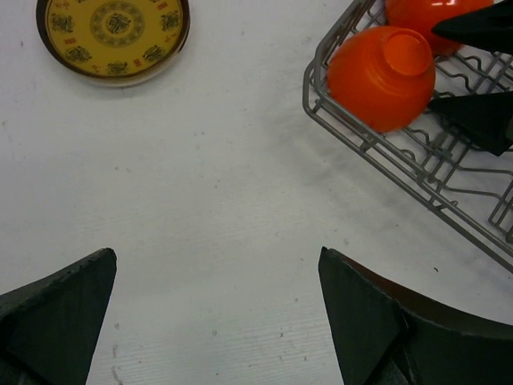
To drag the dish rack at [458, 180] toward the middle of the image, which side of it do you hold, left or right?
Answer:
left
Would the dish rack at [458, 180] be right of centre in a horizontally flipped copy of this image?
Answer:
no
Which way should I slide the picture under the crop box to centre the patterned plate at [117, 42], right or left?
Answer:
right
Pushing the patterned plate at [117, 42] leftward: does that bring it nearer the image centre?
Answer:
no
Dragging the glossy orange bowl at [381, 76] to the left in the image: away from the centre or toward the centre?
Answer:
toward the centre
